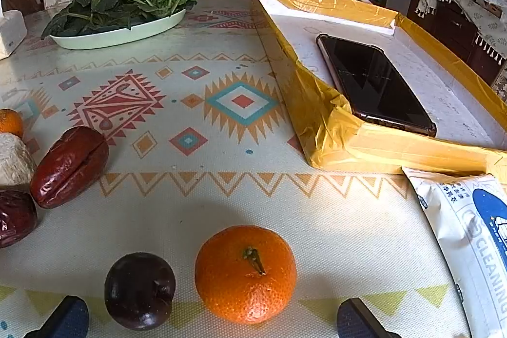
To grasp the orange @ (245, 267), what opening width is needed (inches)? Looks like 1.4 inches.
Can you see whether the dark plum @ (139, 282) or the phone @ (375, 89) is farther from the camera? Looks like the phone.
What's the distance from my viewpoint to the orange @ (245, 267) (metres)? Close to 0.093 metres.
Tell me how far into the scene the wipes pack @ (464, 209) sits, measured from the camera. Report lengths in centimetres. 11.3 centimetres or so.
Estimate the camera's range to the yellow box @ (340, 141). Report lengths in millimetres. Close to 133 millimetres.
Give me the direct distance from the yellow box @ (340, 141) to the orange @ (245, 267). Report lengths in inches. It comes to 3.3 inches.
